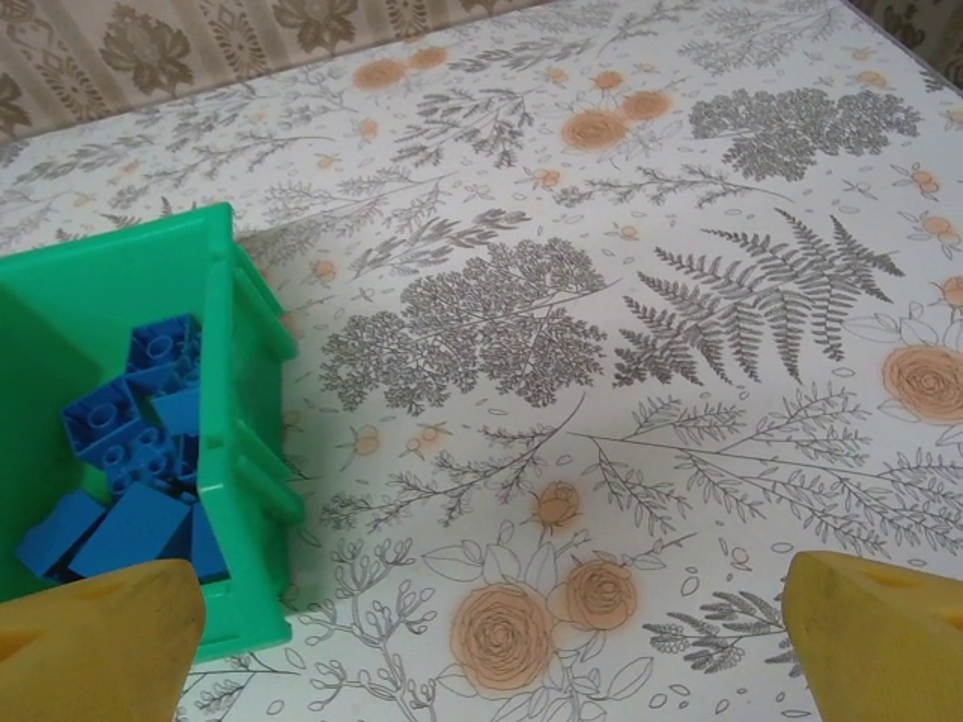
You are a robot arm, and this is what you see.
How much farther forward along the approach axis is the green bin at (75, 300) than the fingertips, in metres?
I'd say 0.194 metres.
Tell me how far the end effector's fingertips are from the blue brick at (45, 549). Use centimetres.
Roughly 22.4 centimetres.
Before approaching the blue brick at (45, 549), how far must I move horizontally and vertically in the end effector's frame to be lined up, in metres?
Shift 0.173 metres left and 0.092 metres down.
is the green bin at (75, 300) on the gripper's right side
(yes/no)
No
